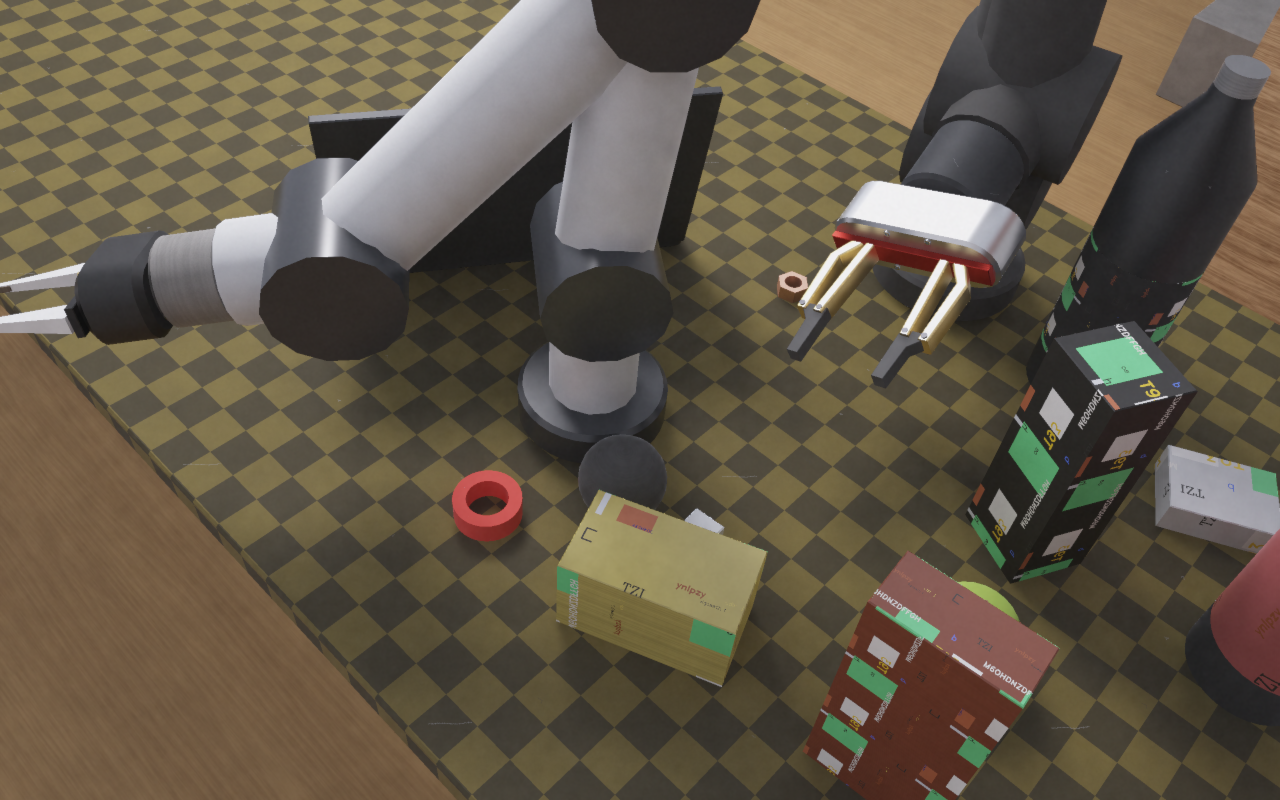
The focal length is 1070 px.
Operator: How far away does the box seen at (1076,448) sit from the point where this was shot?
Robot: 696 mm.
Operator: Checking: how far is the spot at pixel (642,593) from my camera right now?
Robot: 690 mm.
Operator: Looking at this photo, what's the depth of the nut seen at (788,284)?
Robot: Depth: 1005 mm.
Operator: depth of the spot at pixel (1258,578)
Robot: Depth: 692 mm.
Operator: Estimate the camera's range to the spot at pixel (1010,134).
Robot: About 799 mm from the camera.
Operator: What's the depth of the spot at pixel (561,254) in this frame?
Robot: 726 mm from the camera.
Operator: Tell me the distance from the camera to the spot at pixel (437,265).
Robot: 981 mm.
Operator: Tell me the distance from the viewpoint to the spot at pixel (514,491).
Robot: Looks like 803 mm.
